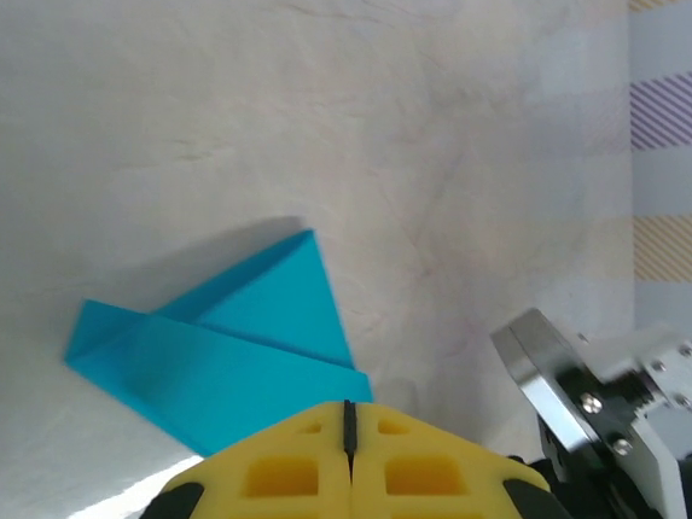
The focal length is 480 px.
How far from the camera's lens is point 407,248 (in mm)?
210

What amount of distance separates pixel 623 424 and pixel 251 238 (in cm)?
13.6

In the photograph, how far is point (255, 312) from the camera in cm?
13.7

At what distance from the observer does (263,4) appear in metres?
0.148

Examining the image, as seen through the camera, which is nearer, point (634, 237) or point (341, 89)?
point (341, 89)

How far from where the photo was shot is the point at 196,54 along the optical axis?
0.131 meters

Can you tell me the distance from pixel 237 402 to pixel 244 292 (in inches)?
1.21

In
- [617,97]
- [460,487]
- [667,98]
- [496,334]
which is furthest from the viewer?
[667,98]

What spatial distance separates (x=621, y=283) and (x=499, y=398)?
0.331m

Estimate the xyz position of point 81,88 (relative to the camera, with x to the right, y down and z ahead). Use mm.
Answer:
(-62, -40, 109)

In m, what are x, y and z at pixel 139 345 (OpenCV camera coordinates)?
(-0.049, 0.021, 0.113)

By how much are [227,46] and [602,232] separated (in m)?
0.435

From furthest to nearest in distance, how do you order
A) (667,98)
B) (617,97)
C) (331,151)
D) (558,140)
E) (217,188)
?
(667,98)
(617,97)
(558,140)
(331,151)
(217,188)

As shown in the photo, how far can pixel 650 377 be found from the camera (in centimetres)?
15.2

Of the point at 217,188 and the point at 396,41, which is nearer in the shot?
the point at 217,188

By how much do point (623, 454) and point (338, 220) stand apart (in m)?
0.127

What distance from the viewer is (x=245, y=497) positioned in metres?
0.061

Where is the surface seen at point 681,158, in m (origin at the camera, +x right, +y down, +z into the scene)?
(0.416, -0.125, 0.578)

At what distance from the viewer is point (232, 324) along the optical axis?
0.131m

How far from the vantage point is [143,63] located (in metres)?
0.119

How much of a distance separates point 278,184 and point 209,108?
3.2 centimetres

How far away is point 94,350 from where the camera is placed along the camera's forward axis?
110 mm
